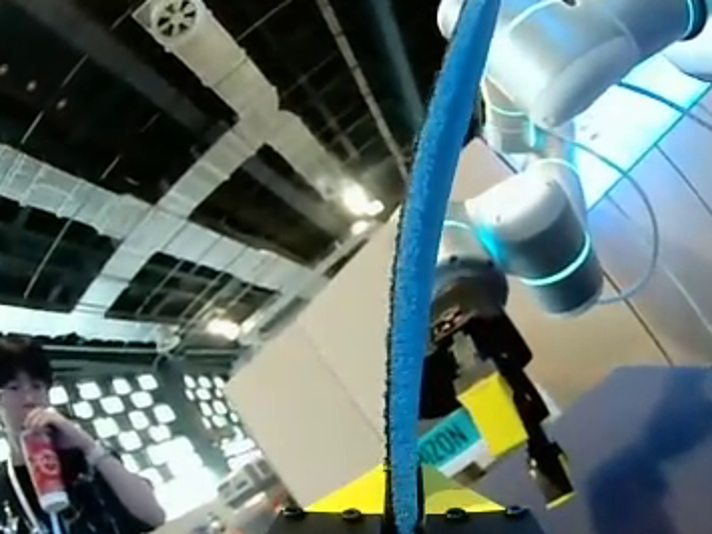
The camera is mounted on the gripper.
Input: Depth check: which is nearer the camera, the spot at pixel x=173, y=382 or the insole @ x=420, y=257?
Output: insole @ x=420, y=257
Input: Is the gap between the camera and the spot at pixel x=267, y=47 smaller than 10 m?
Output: yes
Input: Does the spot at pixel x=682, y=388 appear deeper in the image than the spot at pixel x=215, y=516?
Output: no
